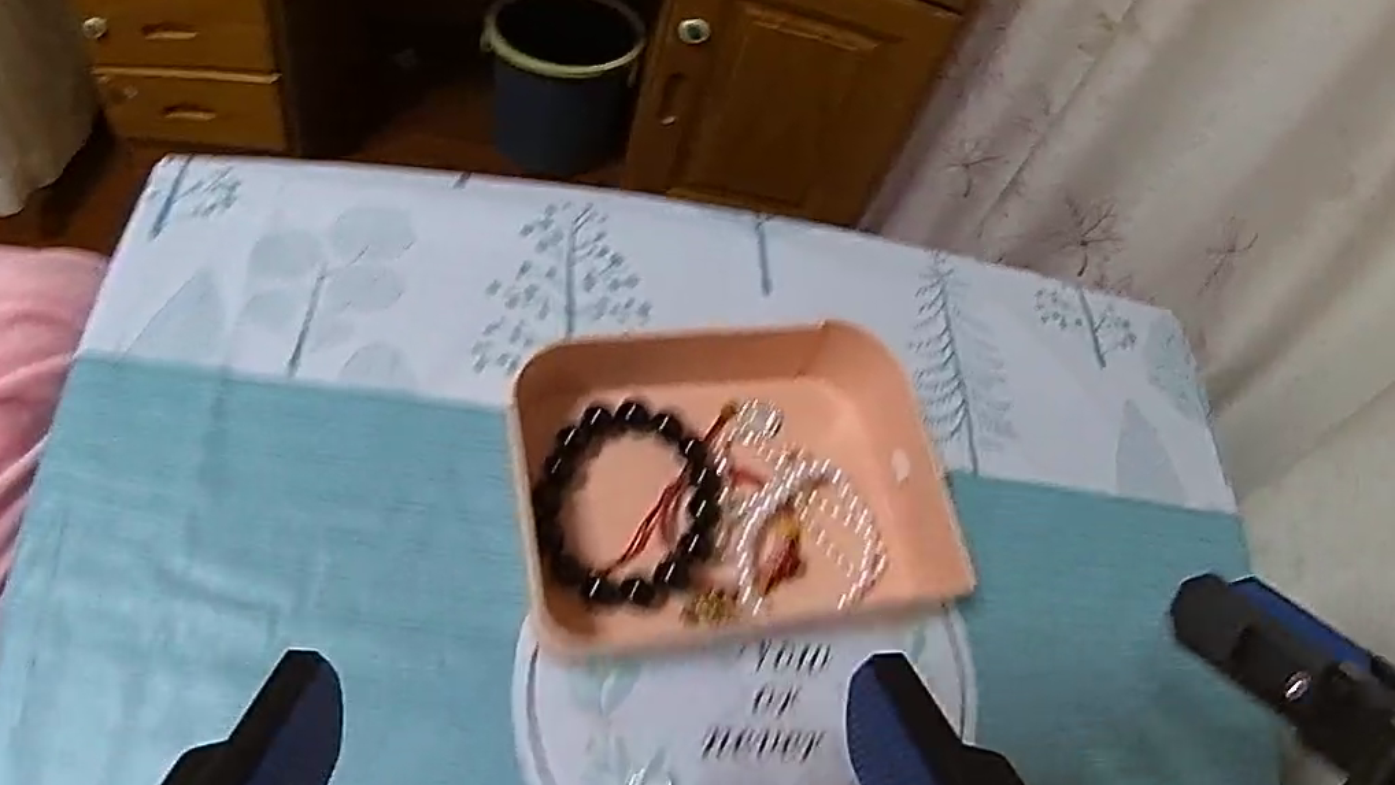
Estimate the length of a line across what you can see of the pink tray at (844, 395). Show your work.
True size ≈ 18.1 cm
Edge pixels: (517, 507), (937, 459)
Apparent size = sqrt((937 - 517)^2 + (507 - 459)^2) = 423 px
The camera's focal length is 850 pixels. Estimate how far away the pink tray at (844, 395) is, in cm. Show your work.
Distance from the camera = focal length * true size / apparent size = 850 * 18.1 / 423 = 36.4 cm
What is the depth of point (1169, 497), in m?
0.41
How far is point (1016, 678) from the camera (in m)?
0.35
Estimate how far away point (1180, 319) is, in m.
0.53
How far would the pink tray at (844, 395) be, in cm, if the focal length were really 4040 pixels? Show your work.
Distance from the camera = focal length * true size / apparent size = 4040 * 18.1 / 423 = 172.9 cm
